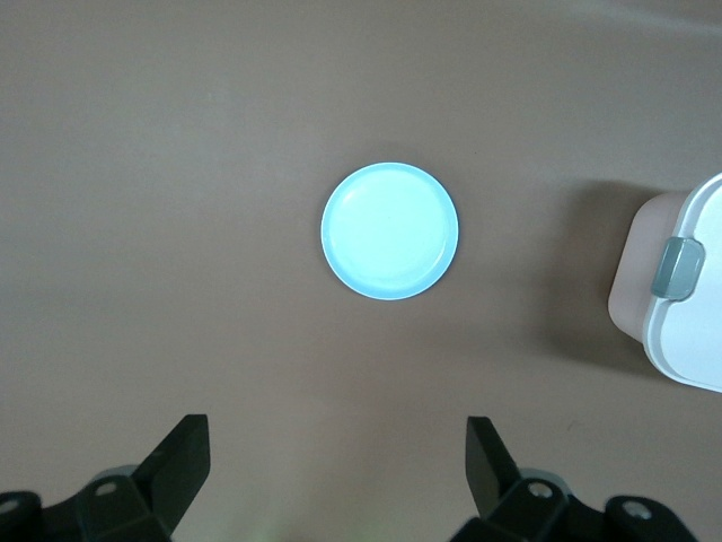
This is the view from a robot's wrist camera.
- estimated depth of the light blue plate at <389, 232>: 60.4 centimeters.
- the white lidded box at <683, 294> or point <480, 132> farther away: Point <480, 132>.
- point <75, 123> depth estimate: 60.0 centimeters.
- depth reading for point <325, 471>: 66.6 centimeters.
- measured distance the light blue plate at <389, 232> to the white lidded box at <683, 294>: 34.5 centimeters.
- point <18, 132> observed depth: 60.4 centimeters.
